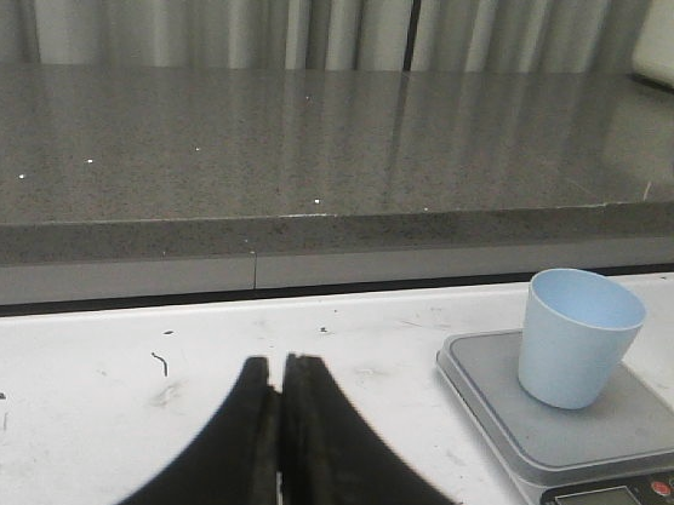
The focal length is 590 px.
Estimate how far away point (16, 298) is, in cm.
56.2
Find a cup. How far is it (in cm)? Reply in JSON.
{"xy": [577, 337], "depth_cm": 39.3}
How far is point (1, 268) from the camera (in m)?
0.542
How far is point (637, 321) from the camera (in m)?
0.394
